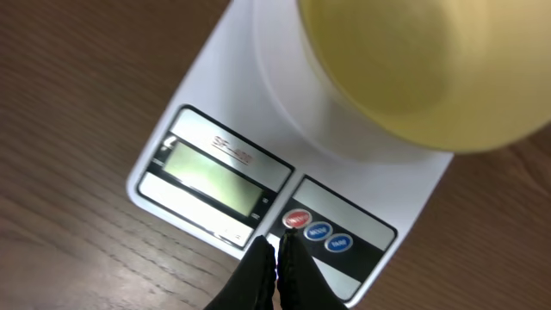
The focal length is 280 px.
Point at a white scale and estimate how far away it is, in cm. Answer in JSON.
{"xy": [253, 167], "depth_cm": 14.9}
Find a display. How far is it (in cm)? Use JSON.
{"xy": [200, 172], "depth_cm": 14.7}
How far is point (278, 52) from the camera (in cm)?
13.3
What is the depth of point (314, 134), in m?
0.143
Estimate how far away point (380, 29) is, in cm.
13.4
